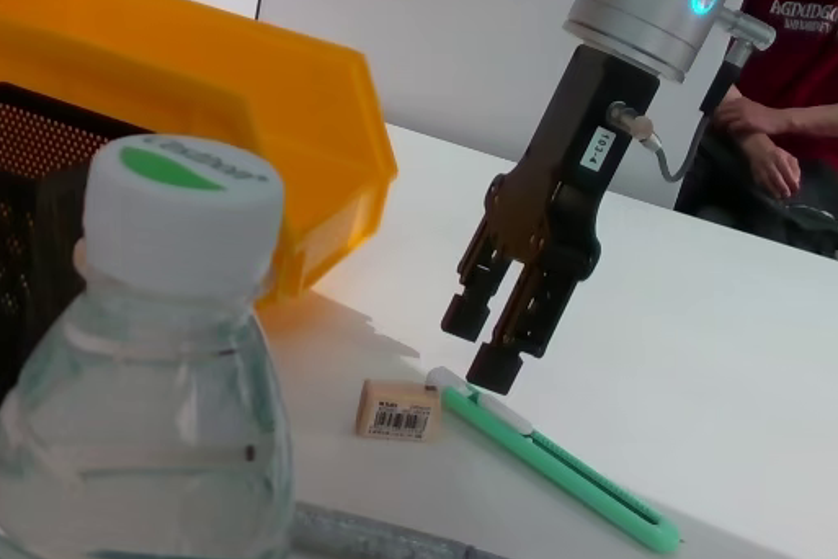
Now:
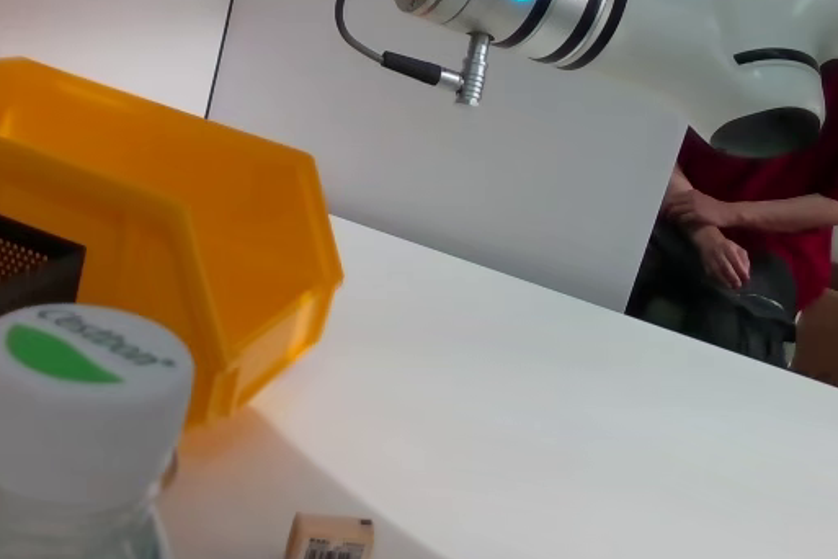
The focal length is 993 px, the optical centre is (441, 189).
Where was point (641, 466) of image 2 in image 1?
[691, 346]
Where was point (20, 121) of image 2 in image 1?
[83, 23]
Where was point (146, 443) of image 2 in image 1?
[248, 245]
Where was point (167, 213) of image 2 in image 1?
[231, 103]
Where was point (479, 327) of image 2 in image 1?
hidden
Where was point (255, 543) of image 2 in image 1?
[327, 410]
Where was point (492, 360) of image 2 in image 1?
hidden
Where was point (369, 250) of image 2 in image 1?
[420, 153]
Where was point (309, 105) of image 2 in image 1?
[356, 12]
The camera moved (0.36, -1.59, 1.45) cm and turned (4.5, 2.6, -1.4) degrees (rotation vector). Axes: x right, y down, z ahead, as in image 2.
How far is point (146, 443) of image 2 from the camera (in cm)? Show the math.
Same point in image 1: (248, 245)
Lens distortion: small
Corrected for the turn = (248, 245) rotated by (-4.5, -2.6, 1.4) degrees = (197, 319)
Shift in y = 319 − 443 = -124 px
Pixels from centre = 319 − 189 = 130 px
Depth = (focal length × move down − pixels from centre × move ahead) ÷ shift = (993 × (-1.59) − 130 × 1.45) ÷ (-124) = (-1578.87 − 188.5) ÷ (-124) = -1767.37 ÷ (-124) = 14.3 cm
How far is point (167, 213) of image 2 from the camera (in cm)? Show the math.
Same point in image 1: (231, 103)
Lens distortion: small
Corrected for the turn = (231, 103) rotated by (-4.5, -2.6, 1.4) degrees = (186, 175)
Shift in y = 175 − 213 = -38 px
Pixels from centre = 175 − 189 = -14 px
Depth = (focal length × move down − pixels from centre × move ahead) ÷ shift = (993 × (-1.59) − (-14) × 1.45) ÷ (-38) = (-1578.87 − (-20.3)) ÷ (-38) = -1558.57 ÷ (-38) = 41.0 cm
